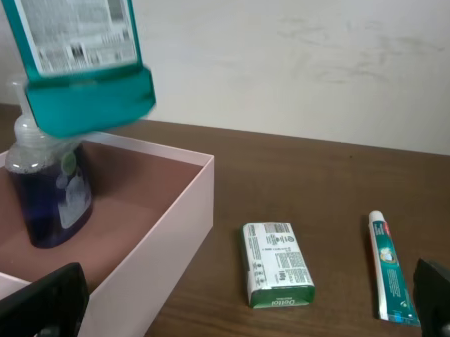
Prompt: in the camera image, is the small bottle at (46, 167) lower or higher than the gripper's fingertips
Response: higher

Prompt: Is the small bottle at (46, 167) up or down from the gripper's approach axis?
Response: down

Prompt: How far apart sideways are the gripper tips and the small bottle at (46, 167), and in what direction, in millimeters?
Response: left by 181 millimeters

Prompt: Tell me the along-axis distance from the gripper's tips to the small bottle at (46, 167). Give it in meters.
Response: 0.194 meters

